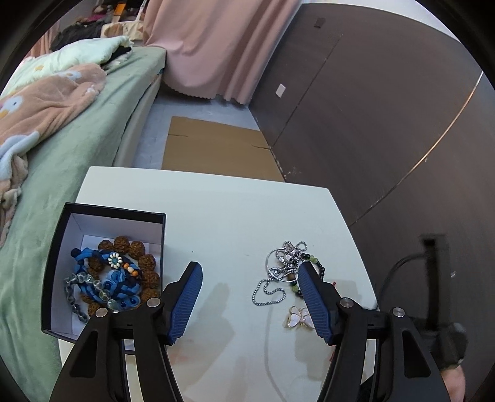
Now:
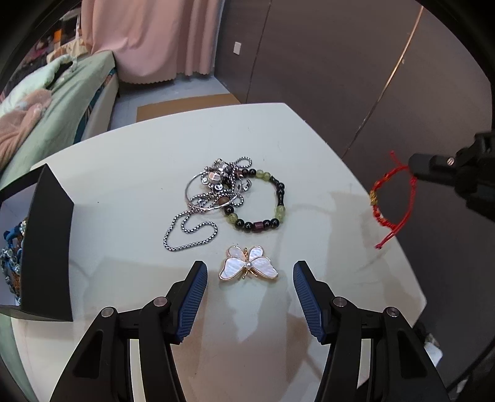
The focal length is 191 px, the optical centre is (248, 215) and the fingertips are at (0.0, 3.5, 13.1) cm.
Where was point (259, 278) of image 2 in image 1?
[305, 327]
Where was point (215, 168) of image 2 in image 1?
[288, 250]
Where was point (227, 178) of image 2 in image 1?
[296, 260]
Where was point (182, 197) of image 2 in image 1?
[263, 267]
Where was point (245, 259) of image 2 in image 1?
[300, 315]
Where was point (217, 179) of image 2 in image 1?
[290, 261]
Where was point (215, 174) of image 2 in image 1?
[288, 255]
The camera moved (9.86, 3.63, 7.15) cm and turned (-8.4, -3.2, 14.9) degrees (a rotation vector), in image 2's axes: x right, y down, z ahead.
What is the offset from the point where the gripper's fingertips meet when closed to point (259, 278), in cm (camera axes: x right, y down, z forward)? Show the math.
Match in image 1: (305, 327)
Lens distortion: too large to triangulate
Depth by eye ≈ 13.2 cm
Right of the camera ≈ 0.8 cm
Down from the camera ≈ 4.5 cm
Offset = (right, down, depth) − fingertips = (0.8, 4.5, 13.2) − (0.0, 3.5, 13.1) = (0.8, 1.0, 0.1) cm
Between the fingers? maybe
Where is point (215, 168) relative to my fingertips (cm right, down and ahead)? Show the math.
Match in image 1: (288, 250)
Lens distortion: small
Without the rotation = (288, 250) rotated by (8.4, 3.2, -14.9) degrees = (303, 209)
Parallax in x = 303 − 215 = 88 px
Pixels from centre = 303 − 248 = 55 px
Depth = (focal length × move right − pixels from centre × move ahead) ÷ parallax = (191 × 9.86 − 55 × 7.15) ÷ 88 = (1883.26 − 393.25) ÷ 88 = 1490.01 ÷ 88 = 16.9 cm
Right of the camera ≈ -3.0 cm
Down from the camera ≈ -4.3 cm
Offset = (right, down, depth) − fingertips = (-3.0, -4.3, 16.9) − (0.0, 3.5, 13.1) = (-3.0, -7.8, 3.8) cm
Between the fingers? no
